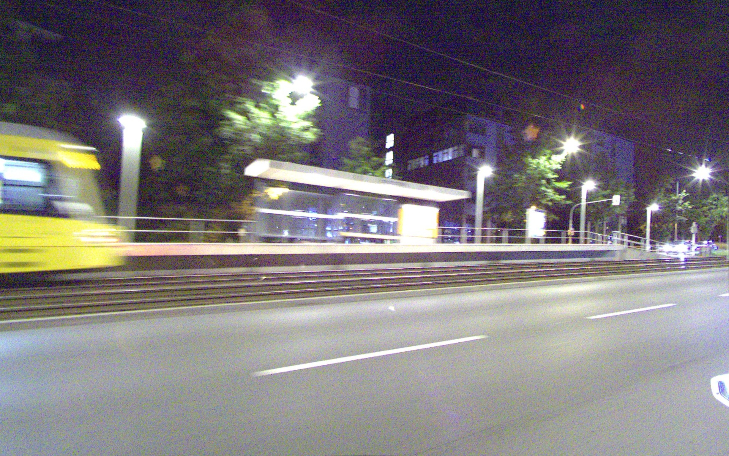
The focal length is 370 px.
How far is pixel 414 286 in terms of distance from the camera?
881 centimetres

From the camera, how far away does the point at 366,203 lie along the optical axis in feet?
110

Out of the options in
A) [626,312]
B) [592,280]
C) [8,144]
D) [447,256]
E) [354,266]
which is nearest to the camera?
[626,312]

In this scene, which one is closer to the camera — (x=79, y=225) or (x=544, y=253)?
(x=79, y=225)

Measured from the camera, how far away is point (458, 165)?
56850 mm

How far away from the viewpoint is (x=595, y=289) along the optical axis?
9537 mm

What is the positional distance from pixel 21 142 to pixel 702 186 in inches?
3368

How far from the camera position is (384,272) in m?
13.8

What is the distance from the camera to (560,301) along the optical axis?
7935 millimetres

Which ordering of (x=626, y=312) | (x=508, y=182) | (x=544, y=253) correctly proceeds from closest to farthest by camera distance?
(x=626, y=312) → (x=544, y=253) → (x=508, y=182)

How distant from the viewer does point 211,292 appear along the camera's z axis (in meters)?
7.57

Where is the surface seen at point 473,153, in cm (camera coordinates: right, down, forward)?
(1636, -1143, 5746)

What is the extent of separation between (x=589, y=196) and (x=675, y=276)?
39717 mm

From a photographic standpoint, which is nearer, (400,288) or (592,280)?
(400,288)

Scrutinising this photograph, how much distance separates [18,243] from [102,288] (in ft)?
6.26

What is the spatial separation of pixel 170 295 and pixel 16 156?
16.8 ft

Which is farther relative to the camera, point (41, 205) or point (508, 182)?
point (508, 182)

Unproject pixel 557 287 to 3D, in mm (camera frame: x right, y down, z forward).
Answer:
(4992, 1429, 9804)

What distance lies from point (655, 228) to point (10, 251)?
228 ft

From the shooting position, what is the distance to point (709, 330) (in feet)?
19.1

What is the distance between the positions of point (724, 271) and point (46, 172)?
2347cm

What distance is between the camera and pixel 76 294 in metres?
7.68

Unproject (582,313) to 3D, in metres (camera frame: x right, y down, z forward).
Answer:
(3.91, 1.44, 6.79)
